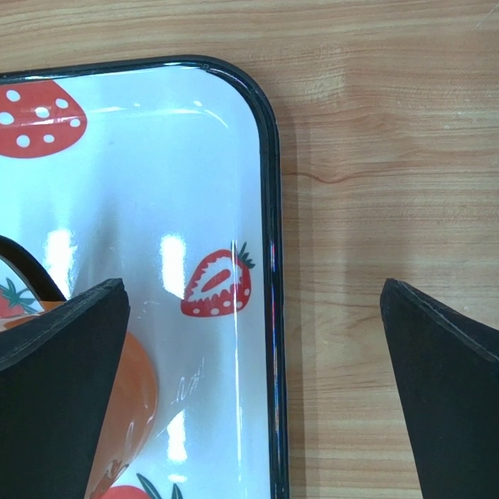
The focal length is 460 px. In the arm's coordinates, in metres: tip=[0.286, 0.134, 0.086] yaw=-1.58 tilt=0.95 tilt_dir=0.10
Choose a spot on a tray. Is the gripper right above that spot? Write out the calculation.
Tray: pixel (122, 175)
Spot straight below the gripper: (274, 287)
Error right in the image ≈ -0.077 m
Error up in the image ≈ 0.055 m
Image right, in the arm's axes = (cos(yaw), sin(yaw)) = (cos(-1.58), sin(-1.58)) = (-0.009, -1.000)
Image up, in the arm's axes = (-sin(yaw), cos(yaw)) = (1.000, -0.009)
Move = error right × image right + error up × image up = -0.077 × (-0.009, -1.000) + 0.055 × (1.000, -0.009) = (0.056, 0.077) m
New position = tip + move = (0.286, 0.134) + (0.056, 0.077) = (0.342, 0.211) m
Length of the move = √(0.056² + 0.077²) = 0.095 m
Lined up (within 0.02 m)? 0.095 ≥ 0.02, so no
